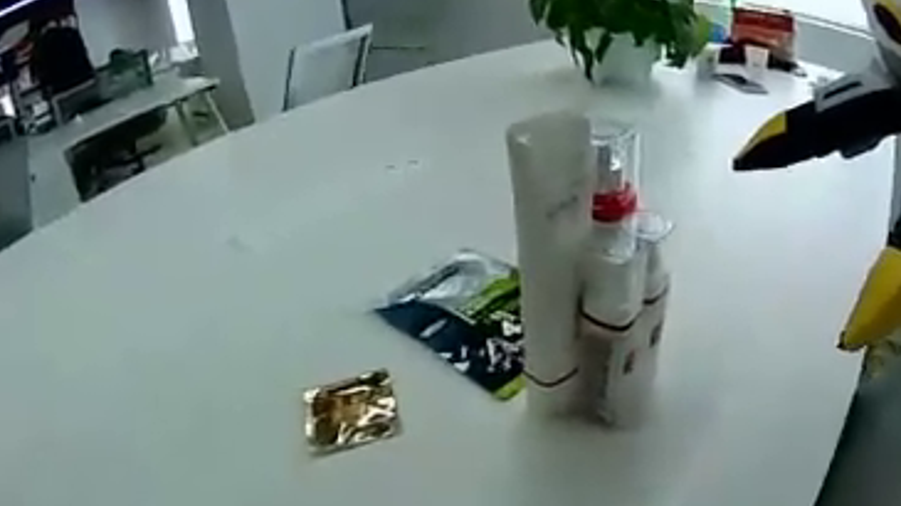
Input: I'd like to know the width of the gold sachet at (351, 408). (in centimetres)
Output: 6.5 centimetres
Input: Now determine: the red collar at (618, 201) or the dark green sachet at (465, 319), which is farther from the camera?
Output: the dark green sachet
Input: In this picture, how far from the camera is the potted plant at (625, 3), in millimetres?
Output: 825 millimetres
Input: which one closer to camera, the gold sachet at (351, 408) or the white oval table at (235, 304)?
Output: the gold sachet
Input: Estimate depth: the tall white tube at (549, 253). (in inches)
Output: 9.7 inches
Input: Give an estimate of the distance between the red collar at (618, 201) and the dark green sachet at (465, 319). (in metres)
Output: 0.171 metres
